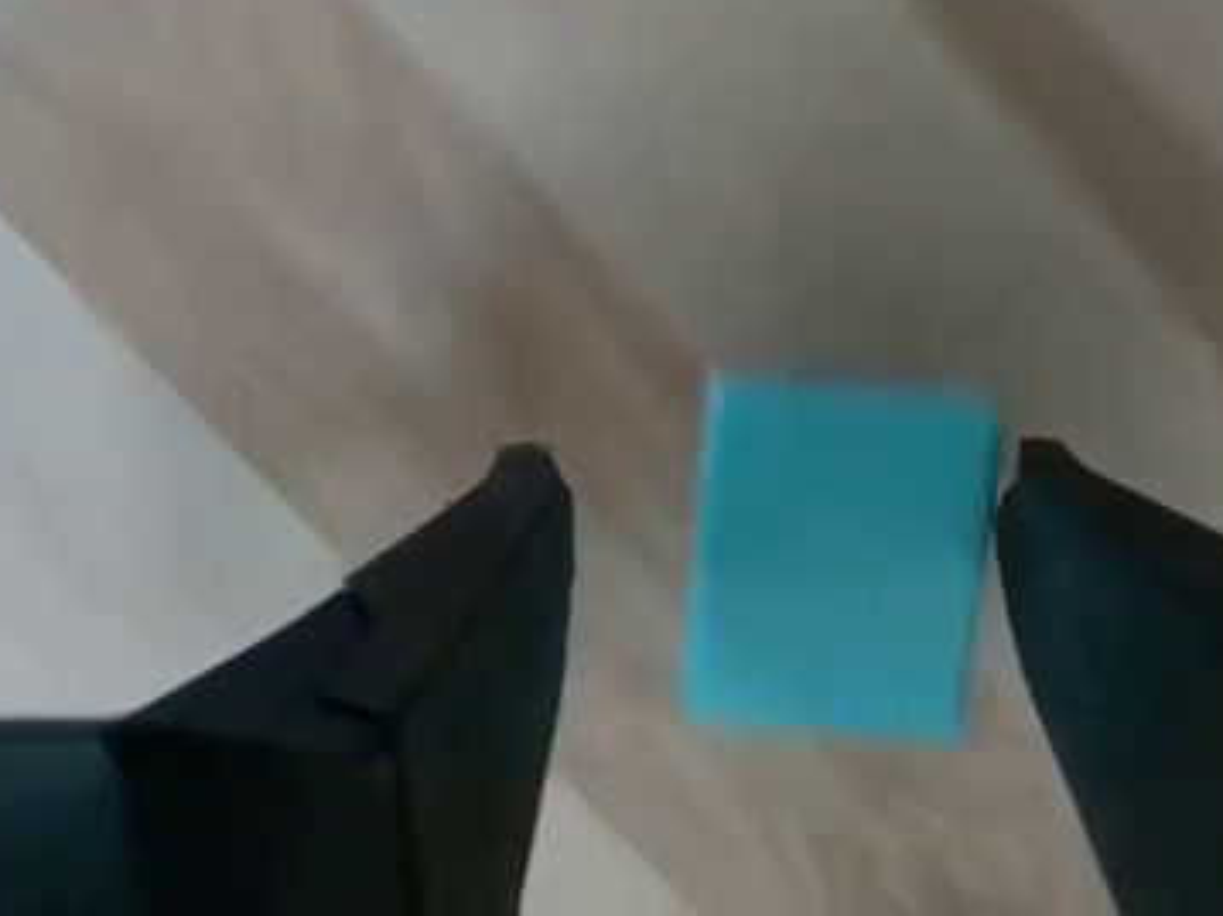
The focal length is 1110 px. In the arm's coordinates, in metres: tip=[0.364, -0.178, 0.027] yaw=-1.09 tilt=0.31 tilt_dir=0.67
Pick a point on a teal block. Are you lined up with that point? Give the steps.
Teal block: at (842, 551)
Where the gripper would land: (782, 506)
Error right in the picture: about 0.007 m
Error up in the picture: about -0.005 m
Picture right, in the arm's axes = (cos(yaw), sin(yaw)) = (cos(-1.09), sin(-1.09)) = (0.462, -0.887)
Picture up, in the arm's axes = (-sin(yaw), cos(yaw)) = (0.887, 0.462)
Move = error right * picture right + error up * picture up = 0.007 * (0.462, -0.887) + (-0.005) * (0.887, 0.462) = (-0.001, -0.009) m
New position = tip + move = (0.364, -0.178) + (-0.001, -0.009) = (0.363, -0.187) m
Length of the move = sqrt((-0.001)^2 + (-0.009)^2) = 0.009 m
Lined up (within 0.02 m)? 0.009 < 0.02, so yes
